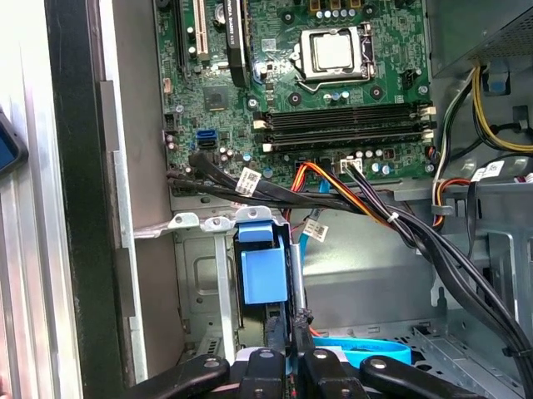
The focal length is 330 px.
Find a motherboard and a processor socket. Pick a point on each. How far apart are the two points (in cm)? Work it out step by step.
Motherboard: at (275, 85), depth ≈ 30.2 cm
Processor socket: at (330, 56), depth ≈ 29.8 cm
Offset in the image plane ≈ 5.6 cm
Depth offset = 30.2 - 29.8 = 0.4 cm
Straight-line distance = √(offset in the image plane² + depth offset²) = √(5.6² + 0.4²) = 5.6 cm
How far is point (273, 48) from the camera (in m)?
0.302
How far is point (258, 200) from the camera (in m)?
0.239
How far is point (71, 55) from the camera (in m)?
0.141
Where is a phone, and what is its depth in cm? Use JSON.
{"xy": [13, 151], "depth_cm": 30.1}
